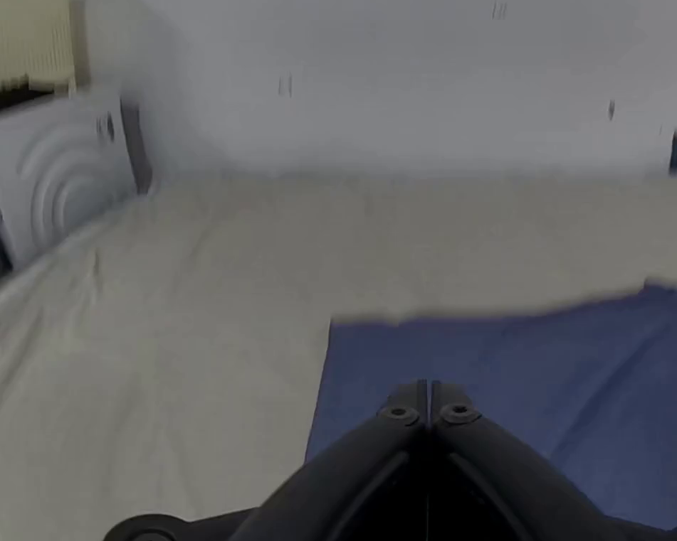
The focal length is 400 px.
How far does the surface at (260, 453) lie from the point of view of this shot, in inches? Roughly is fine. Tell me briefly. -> 15 in from the camera.
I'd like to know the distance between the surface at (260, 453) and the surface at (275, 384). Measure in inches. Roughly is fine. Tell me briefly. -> Just about 4 in.
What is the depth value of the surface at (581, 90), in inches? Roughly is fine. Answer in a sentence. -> Its depth is about 36 in.
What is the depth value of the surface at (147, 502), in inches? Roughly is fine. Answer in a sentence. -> I'd estimate 13 in.
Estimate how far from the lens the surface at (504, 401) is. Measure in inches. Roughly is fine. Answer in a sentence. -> It's about 15 in away.
